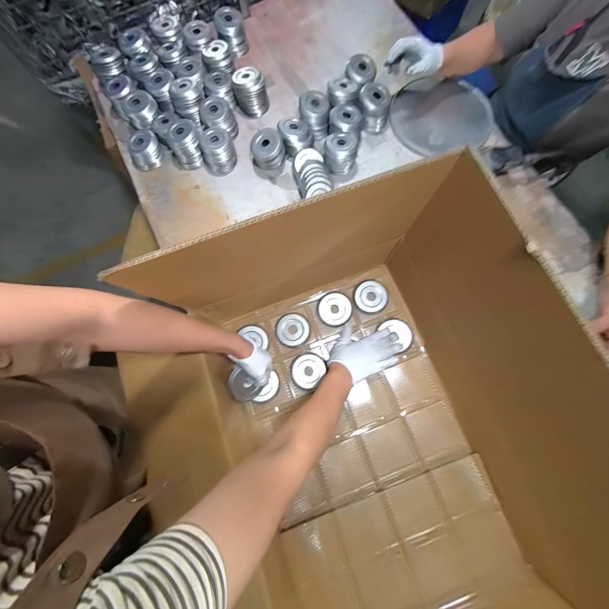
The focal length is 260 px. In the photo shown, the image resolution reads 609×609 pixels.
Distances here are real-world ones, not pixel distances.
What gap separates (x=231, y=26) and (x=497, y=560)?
5.062 ft

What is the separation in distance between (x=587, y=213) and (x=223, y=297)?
2246mm

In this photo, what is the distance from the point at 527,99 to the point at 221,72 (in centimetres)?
84.4

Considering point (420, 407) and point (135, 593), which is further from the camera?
point (420, 407)

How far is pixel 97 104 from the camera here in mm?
902

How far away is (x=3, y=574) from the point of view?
153 mm

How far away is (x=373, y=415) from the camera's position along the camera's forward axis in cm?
58.0

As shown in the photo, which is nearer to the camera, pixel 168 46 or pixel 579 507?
pixel 579 507

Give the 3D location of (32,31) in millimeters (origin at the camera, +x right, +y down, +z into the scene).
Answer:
(-1089, -1090, 1031)

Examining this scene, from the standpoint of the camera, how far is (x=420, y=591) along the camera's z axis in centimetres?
52.6

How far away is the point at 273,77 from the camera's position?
822mm

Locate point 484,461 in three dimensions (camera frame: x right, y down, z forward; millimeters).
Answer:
(377, 331, 543)

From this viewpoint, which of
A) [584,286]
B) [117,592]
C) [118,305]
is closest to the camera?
[117,592]

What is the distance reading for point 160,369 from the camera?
0.50m

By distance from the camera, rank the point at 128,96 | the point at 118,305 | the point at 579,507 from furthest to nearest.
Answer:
the point at 128,96 → the point at 579,507 → the point at 118,305

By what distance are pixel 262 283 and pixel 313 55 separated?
0.84 meters

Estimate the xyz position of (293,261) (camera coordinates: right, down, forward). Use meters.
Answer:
(-0.020, -0.077, 0.464)

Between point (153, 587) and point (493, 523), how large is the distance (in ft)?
2.46

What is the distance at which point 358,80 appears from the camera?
2.430 ft

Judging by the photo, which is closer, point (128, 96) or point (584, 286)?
point (584, 286)

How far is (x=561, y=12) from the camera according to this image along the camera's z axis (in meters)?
0.61

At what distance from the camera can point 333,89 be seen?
71.1cm

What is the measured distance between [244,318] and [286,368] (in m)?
0.16
